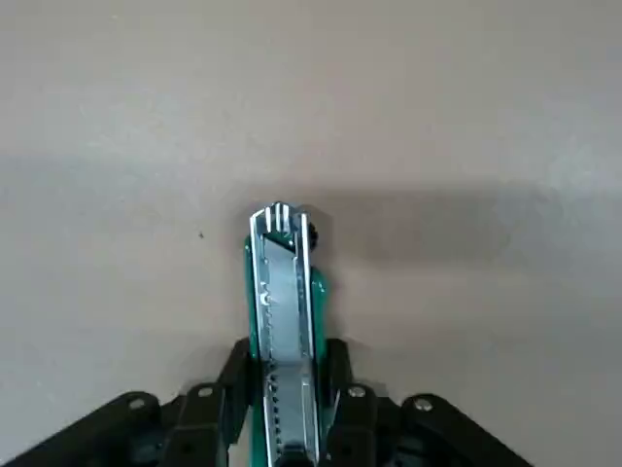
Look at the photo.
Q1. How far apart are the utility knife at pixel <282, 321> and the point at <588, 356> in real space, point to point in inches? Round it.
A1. 5

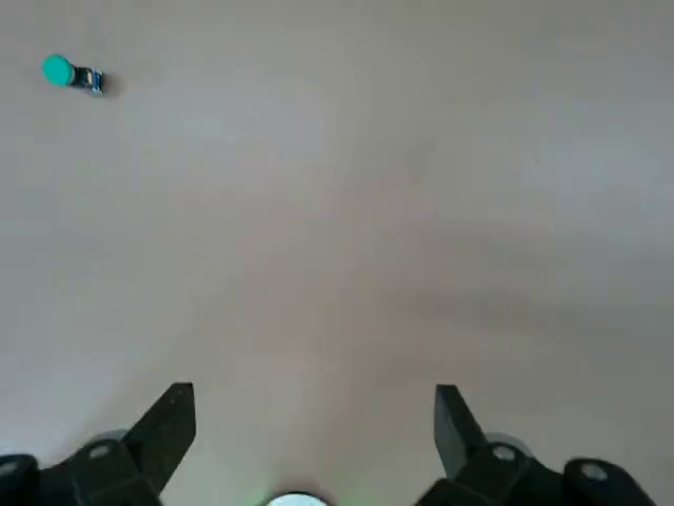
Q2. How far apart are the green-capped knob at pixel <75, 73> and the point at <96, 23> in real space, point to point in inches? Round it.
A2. 4

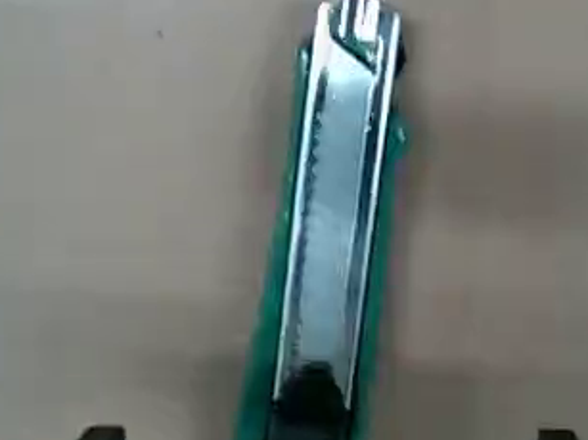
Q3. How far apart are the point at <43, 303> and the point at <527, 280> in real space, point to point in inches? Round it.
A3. 5

